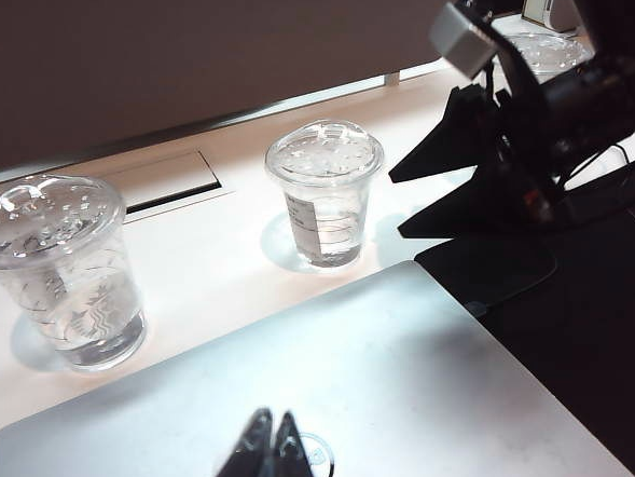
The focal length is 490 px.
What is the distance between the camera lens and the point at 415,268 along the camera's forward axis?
41.0 cm

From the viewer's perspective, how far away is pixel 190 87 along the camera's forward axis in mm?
603

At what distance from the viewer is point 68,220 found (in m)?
0.312

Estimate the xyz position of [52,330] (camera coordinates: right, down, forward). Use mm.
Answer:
(-178, 62, 334)

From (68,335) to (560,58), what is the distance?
17.49 inches

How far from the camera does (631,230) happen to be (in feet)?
1.487

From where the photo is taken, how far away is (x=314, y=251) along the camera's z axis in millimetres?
428

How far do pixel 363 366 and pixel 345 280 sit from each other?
10.5cm

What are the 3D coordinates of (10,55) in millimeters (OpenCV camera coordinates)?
(-312, -186, 500)

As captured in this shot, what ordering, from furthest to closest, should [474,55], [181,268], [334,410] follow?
[181,268] > [334,410] > [474,55]

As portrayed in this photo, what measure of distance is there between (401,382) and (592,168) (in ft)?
1.212

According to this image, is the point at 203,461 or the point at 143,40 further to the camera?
the point at 143,40

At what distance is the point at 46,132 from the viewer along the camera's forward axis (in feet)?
1.847

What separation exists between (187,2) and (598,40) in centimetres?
42.3

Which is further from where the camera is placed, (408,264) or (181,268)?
(181,268)

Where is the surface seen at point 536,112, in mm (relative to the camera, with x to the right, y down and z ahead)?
(137, -79, 305)

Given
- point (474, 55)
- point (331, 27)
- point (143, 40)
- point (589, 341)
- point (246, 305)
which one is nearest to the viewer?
point (474, 55)

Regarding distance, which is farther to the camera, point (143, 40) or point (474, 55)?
point (143, 40)

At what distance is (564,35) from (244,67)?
588mm

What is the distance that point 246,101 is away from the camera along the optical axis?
648mm

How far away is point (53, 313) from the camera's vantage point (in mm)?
321

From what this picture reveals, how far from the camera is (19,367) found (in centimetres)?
37.7

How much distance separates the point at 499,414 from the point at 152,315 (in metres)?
0.275
